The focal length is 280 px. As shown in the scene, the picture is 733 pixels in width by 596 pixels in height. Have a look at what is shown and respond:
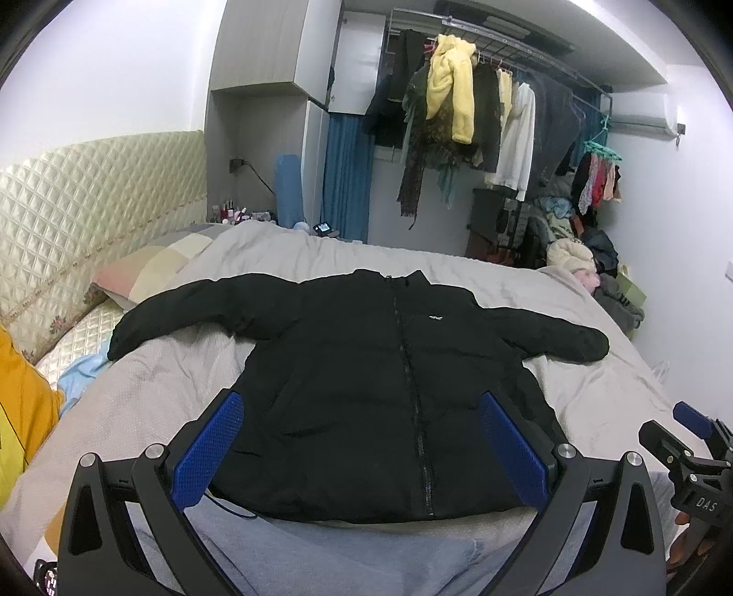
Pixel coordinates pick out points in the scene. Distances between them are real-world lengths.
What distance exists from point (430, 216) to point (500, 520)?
2568mm

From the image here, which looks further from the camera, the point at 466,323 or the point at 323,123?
the point at 323,123

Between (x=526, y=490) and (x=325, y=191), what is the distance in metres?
2.508

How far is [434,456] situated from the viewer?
316 millimetres

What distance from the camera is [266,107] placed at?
1.312m

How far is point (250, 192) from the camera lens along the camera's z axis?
5.244ft

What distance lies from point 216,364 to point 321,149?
193.9cm

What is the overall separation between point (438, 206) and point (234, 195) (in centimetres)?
178.1

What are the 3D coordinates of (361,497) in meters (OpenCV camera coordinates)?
(0.001, 0.210, 0.268)

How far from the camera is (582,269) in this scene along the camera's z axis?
1.572m

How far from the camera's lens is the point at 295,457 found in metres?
0.309

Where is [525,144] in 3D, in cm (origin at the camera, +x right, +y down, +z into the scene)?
(97.3, -96.6, 126.0)

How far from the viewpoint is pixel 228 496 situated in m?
0.264

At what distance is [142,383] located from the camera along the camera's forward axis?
40.5cm

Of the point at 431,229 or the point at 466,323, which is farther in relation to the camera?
the point at 431,229

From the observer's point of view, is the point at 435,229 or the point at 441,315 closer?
the point at 441,315

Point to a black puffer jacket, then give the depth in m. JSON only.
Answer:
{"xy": [376, 381], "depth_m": 0.456}

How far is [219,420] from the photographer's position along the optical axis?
8.7cm

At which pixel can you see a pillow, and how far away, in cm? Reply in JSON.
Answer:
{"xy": [151, 275], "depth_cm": 65.6}

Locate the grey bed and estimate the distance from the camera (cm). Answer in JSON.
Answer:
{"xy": [596, 394], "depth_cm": 50.1}
